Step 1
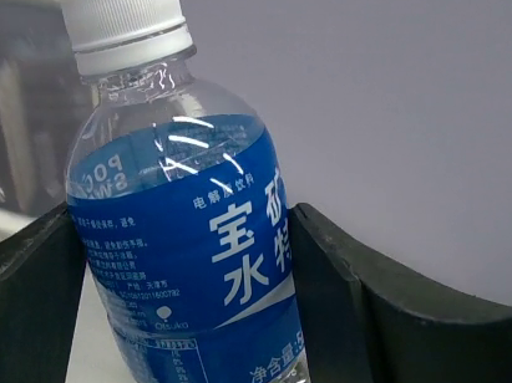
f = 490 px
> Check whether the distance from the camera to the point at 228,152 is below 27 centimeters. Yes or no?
Yes.
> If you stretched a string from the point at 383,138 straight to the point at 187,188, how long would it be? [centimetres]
About 65.6 centimeters.
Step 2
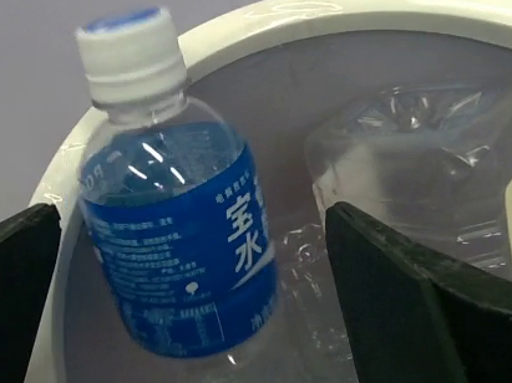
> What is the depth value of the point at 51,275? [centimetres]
14.7 centimeters, roughly.
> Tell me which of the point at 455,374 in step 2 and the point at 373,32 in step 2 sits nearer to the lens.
It's the point at 455,374 in step 2.
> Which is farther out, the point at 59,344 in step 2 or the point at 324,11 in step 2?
The point at 324,11 in step 2, it's more distant.
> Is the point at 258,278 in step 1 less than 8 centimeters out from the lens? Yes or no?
No.
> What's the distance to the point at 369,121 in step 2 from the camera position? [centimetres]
Maybe 23.6 centimeters.
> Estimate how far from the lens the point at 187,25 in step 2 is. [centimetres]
That's 43.7 centimeters.
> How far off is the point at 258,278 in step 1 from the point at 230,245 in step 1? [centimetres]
About 1.4 centimeters, straight-line.
